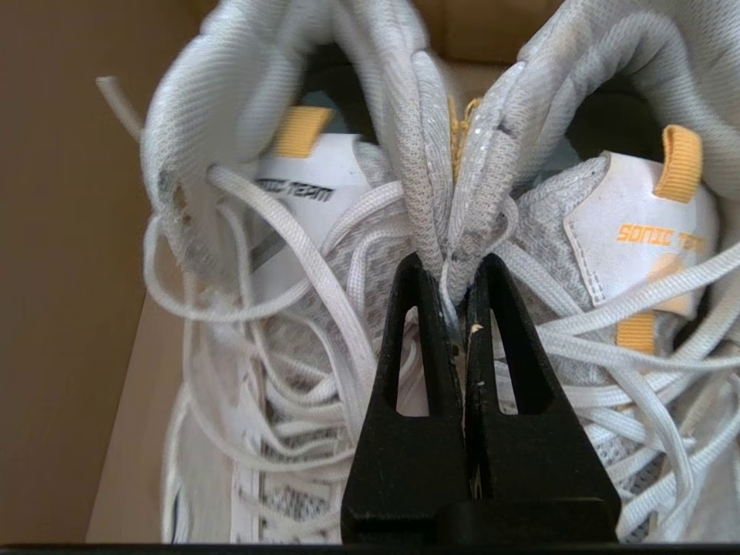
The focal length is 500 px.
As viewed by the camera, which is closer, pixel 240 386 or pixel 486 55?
pixel 240 386

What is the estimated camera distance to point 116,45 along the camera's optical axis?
238 millimetres

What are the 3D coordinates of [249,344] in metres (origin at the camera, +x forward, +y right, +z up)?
(0.183, -0.043, -0.024)

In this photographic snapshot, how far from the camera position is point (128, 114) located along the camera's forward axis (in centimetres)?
23.3

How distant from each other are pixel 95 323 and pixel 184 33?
0.525 ft

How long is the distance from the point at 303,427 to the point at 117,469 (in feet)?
0.442

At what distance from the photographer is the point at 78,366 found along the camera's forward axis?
23.8 cm

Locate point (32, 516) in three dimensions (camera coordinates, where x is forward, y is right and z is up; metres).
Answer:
(0.224, -0.145, -0.103)

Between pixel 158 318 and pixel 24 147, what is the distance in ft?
0.316

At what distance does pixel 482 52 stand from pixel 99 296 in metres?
0.226

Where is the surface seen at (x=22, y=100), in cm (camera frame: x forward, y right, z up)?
(20.1, -13.3, 6.8)

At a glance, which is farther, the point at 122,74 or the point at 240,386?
the point at 122,74

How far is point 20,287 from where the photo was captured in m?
0.209

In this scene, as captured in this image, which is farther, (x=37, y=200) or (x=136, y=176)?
(x=136, y=176)

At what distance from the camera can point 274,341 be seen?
0.179 m

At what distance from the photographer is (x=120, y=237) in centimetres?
25.3

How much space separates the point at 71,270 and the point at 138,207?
0.156 ft

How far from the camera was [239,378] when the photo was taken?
18.4 cm

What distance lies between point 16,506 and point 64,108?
167 mm

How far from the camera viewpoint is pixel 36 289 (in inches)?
8.48

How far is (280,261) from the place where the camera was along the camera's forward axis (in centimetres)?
16.7
